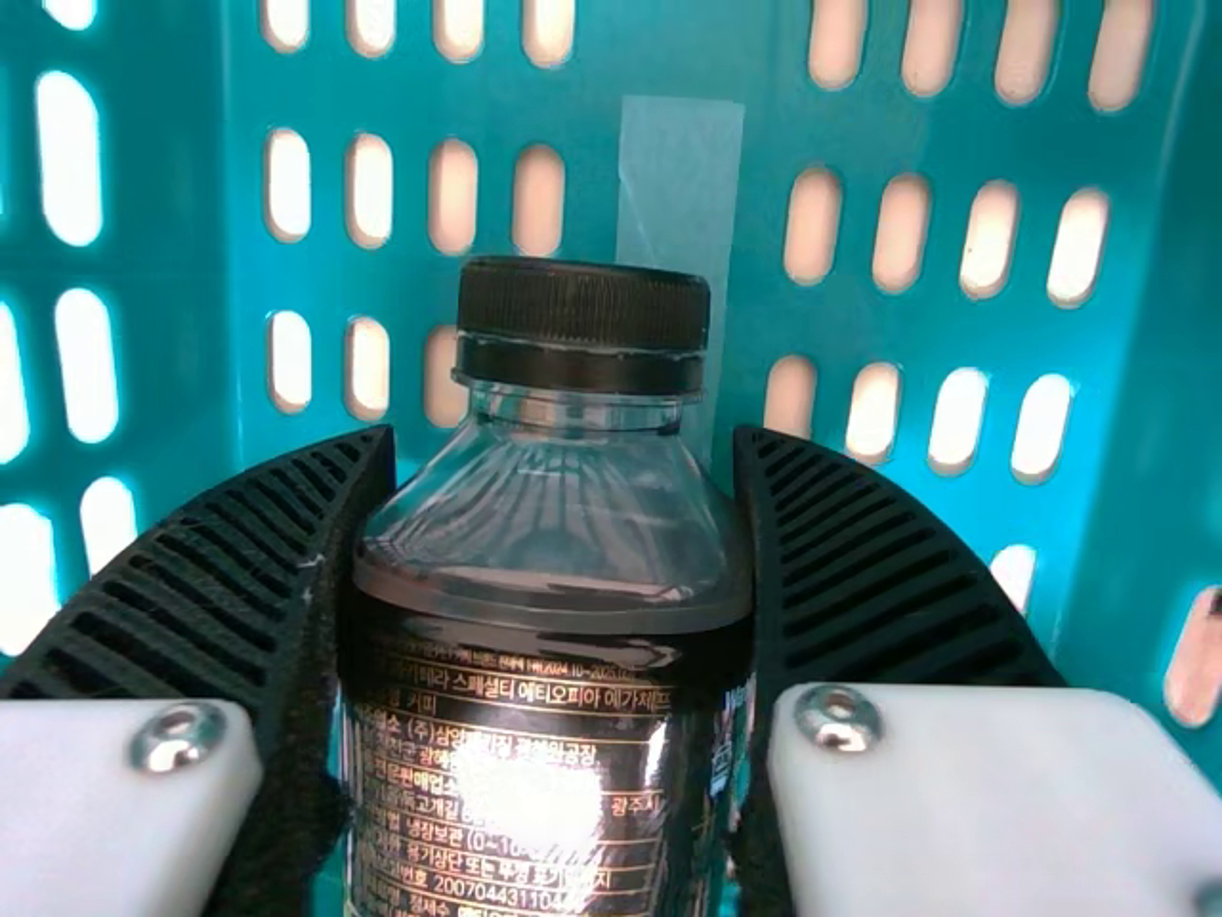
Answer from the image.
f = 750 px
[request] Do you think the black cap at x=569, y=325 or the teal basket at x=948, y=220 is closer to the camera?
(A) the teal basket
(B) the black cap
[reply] (B)
